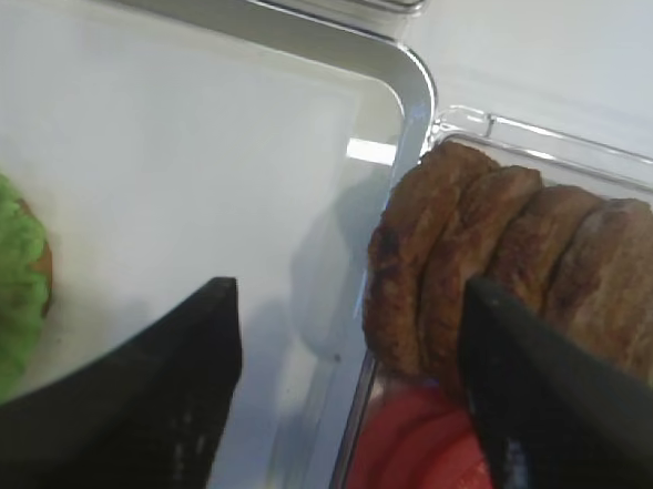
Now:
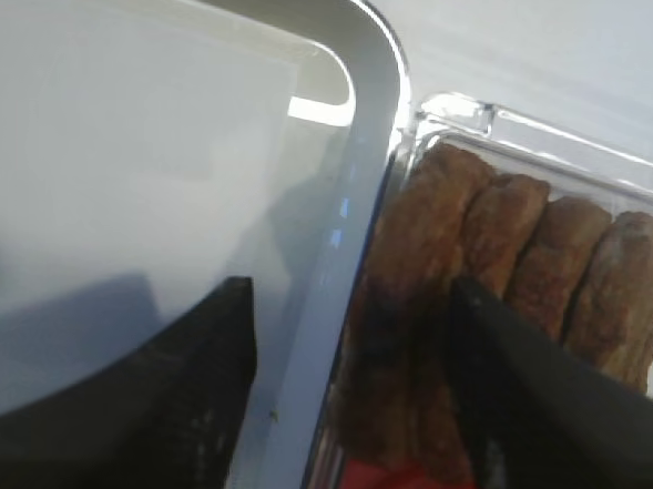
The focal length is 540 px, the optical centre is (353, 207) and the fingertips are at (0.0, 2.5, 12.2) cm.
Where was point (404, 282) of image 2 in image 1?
[405, 223]
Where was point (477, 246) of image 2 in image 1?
[469, 210]
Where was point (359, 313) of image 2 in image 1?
[375, 245]
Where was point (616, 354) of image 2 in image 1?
[592, 298]
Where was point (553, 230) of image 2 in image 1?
[539, 203]
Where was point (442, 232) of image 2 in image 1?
[436, 193]
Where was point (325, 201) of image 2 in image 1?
[378, 195]
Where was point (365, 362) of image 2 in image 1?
[379, 278]
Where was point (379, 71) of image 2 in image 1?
[417, 96]
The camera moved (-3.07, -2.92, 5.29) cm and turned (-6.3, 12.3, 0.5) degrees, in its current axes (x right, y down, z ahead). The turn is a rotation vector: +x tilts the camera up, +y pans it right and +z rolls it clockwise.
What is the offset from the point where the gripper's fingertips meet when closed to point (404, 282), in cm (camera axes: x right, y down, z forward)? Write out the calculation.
Same point in image 1: (405, 223)
Lens distortion: small
Corrected for the turn = (405, 223) rotated by (6.3, -12.3, -0.5) degrees = (288, 163)
Parallax in y = 163 - 282 = -119 px
Pixels from centre = 163 - 207 = -44 px
Depth = (focal length · move down - pixels from centre · move ahead) / parallax = (540 · (-2.92) - (-44) · 5.29) / (-119) = (-1576.8 - (-232.76)) / (-119) = -1344.04 / (-119) = 11.3 cm
Right of the camera = (x - centre x) · depth / focal length = (404 - 353) · 11.3 / 540 = 1.1 cm
Down from the camera = (y - centre y) · depth / focal length = (282 - 207) · 11.3 / 540 = 1.6 cm
From the fingertips = (right, down, depth) - fingertips = (1.1, 1.6, 11.3) - (0.0, 2.5, 12.2) = (1.1, -0.9, -0.9) cm
Would closing now pinch that exact spot? maybe
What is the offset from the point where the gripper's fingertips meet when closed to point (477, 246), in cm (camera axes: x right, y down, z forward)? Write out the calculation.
Same point in image 1: (469, 210)
Lens distortion: small
Corrected for the turn = (469, 210) rotated by (6.3, -12.3, -0.5) degrees = (351, 150)
Parallax in x = 351 - 477 = -126 px
Pixels from centre = 351 - 353 = -2 px
Depth = (focal length · move right - pixels from centre · move ahead) / parallax = (540 · (-3.07) - (-2) · 5.29) / (-126) = (-1657.8 - (-10.58)) / (-126) = -1647.22 / (-126) = 13.1 cm
Right of the camera = (x - centre x) · depth / focal length = (477 - 353) · 13.1 / 540 = 3.0 cm
Down from the camera = (y - centre y) · depth / focal length = (246 - 207) · 13.1 / 540 = 0.9 cm
From the fingertips = (right, down, depth) - fingertips = (3.0, 0.9, 13.1) - (0.0, 2.5, 12.2) = (3.0, -1.6, 0.9) cm
Would closing now pinch that exact spot? maybe
